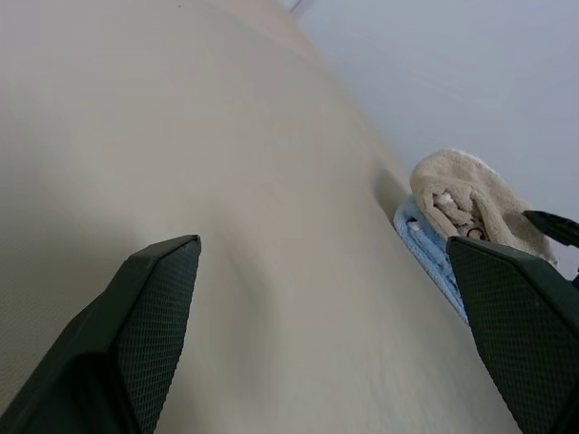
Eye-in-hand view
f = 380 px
### Is the separation between the towel at (465, 200) and the camera under 14 centimetres? Return a boolean.
False

